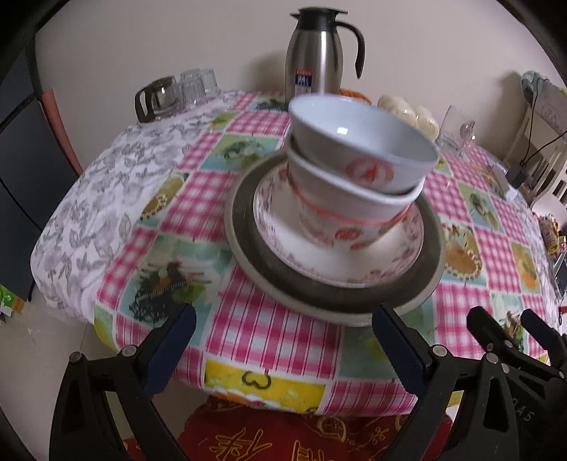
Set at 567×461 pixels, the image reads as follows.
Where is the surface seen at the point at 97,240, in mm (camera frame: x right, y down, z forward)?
(-295, -5, 253)

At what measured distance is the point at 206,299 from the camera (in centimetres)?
20.8

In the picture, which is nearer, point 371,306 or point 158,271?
point 371,306

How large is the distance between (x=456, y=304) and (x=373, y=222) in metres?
0.20

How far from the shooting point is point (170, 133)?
41.3cm

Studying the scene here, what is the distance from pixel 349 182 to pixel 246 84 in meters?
0.65

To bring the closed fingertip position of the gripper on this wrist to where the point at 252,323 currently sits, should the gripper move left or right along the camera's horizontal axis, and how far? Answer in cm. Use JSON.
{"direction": "left", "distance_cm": 2.9}

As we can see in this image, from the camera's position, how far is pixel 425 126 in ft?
1.21

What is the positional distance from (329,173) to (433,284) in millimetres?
134

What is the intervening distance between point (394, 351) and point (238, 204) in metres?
0.18

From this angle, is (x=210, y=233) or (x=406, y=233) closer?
(x=406, y=233)

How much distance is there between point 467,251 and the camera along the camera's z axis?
9.73 inches

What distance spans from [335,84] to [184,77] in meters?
0.46

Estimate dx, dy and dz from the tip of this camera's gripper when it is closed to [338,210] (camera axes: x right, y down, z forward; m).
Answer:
(0.038, -0.057, 0.009)

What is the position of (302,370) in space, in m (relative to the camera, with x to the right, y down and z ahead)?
(0.018, 0.114, 0.172)

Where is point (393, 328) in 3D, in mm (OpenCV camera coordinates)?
(51, 39, 85)

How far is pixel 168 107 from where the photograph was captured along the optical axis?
1.505 ft

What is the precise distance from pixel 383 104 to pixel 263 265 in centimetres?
50.2

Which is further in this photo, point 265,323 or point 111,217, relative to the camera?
point 111,217

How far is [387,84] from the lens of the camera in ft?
1.50

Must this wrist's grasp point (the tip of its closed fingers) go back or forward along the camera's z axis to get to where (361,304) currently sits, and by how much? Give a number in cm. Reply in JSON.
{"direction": "forward", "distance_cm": 2.1}

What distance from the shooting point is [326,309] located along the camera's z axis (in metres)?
0.15

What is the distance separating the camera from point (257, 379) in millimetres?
170

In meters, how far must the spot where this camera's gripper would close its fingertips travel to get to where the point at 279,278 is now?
0.03

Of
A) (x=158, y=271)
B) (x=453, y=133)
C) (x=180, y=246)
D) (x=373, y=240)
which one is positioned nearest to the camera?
(x=373, y=240)

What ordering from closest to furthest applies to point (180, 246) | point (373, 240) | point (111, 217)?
point (373, 240) → point (180, 246) → point (111, 217)

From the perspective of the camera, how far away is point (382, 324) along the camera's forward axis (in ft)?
0.32
